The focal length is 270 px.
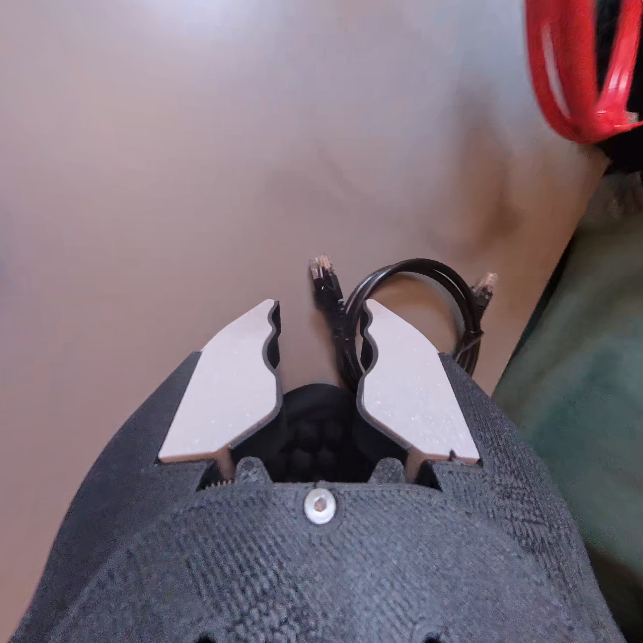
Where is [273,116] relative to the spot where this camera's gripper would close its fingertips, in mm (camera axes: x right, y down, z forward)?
(-26, -104, 4)

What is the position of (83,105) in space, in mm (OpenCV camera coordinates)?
(-102, -93, 116)

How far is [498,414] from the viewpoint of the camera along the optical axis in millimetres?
72

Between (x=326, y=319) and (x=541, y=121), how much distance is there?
0.270 m

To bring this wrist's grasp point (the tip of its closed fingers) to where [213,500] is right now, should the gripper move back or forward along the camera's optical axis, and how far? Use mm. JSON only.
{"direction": "back", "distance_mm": 94}

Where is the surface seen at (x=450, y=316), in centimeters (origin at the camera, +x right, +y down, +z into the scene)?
(10.3, -0.4, 21.5)

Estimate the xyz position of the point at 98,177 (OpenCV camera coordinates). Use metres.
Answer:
(-0.099, -0.064, 0.120)

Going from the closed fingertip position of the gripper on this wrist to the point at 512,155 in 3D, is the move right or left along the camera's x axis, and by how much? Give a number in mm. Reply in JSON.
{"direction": "right", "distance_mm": 162}

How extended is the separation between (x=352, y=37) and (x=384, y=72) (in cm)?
2.7

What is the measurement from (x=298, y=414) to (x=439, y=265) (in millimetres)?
136

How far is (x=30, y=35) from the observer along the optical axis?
10.8 centimetres

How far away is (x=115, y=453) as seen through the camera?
0.062 m

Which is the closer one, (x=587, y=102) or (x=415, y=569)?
(x=415, y=569)

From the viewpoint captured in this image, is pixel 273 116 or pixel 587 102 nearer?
pixel 587 102

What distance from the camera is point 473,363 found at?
0.689 ft

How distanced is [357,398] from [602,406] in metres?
0.243

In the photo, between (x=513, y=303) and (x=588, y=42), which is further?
(x=513, y=303)

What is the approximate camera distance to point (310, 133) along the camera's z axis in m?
0.157

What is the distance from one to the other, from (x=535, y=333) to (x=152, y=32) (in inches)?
13.37

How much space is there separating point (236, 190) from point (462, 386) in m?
0.140

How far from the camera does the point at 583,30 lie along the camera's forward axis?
0.090m

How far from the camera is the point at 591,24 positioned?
0.294 feet

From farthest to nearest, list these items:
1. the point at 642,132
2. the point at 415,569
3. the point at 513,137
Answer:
the point at 642,132 → the point at 513,137 → the point at 415,569

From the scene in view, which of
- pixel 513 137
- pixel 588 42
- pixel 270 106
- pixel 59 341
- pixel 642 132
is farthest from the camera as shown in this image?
pixel 642 132

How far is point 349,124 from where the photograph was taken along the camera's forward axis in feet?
0.547

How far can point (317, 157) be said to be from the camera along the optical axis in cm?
16.0

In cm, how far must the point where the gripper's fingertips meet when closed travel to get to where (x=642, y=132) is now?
37.7
